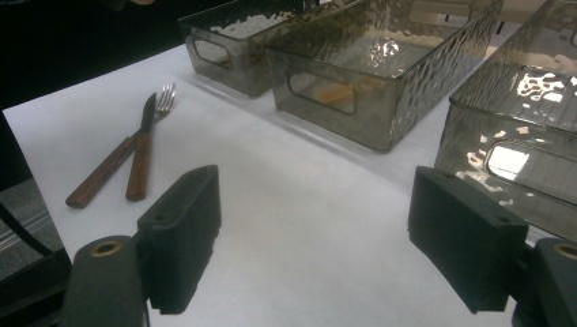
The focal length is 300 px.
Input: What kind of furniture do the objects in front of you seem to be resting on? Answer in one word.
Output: Table
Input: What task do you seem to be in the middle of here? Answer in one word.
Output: Sorting
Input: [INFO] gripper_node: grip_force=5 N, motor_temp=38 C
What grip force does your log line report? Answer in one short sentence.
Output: The log reports a grip force of 5 N.
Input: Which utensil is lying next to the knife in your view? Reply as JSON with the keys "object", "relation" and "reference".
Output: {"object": "fork", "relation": "next to", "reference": "knife"}
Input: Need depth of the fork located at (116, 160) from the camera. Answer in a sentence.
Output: The scene depth at the fork located at (116, 160) is 12.0in.
